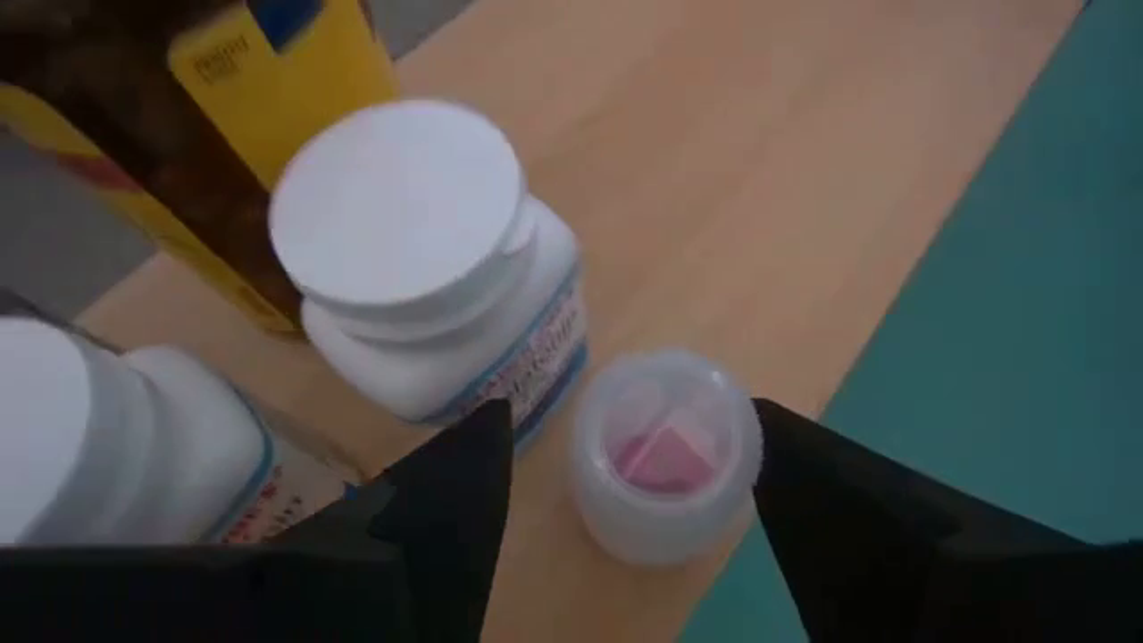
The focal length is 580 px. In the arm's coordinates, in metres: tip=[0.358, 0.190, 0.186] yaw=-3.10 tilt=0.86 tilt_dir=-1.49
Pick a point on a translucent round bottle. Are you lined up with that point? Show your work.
Translucent round bottle: pixel (665, 452)
Going straight down, the gripper lands at: (629, 427)
Error right in the image ≈ 0.006 m
Error up in the image ≈ -0.007 m
Image right, in the arm's axes = (cos(yaw), sin(yaw)) = (cos(-3.10), sin(-3.10)) = (-0.999, -0.042)
Image up, in the arm's axes = (-sin(yaw), cos(yaw)) = (0.042, -0.999)
Move = error right × image right + error up × image up = 0.006 × (-0.999, -0.042) + (-0.007) × (0.042, -0.999) = (-0.006, 0.007) m
New position = tip + move = (0.358, 0.190) + (-0.006, 0.007) = (0.352, 0.197) m
Distance to move = √((-0.006)² + 0.007²) = 0.009 m
Lined up (within 0.02 m)? 0.009 < 0.02, so yes
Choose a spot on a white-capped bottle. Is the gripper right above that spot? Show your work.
White-capped bottle: pixel (420, 268)
Going straight down, the gripper lands at: (629, 427)
Error right in the image ≈ -0.031 m
Error up in the image ≈ 0.012 m
Image right, in the arm's axes = (cos(yaw), sin(yaw)) = (cos(-3.10), sin(-3.10)) = (-0.999, -0.042)
Image up, in the arm's axes = (-sin(yaw), cos(yaw)) = (0.042, -0.999)
Move = error right × image right + error up × image up = -0.031 × (-0.999, -0.042) + 0.012 × (0.042, -0.999) = (0.031, -0.011) m
New position = tip + move = (0.358, 0.190) + (0.031, -0.011) = (0.389, 0.179) m
Distance to move = √(0.031² + (-0.011)²) = 0.033 m
Lined up (within 0.02 m)? 0.033 ≥ 0.02, so no
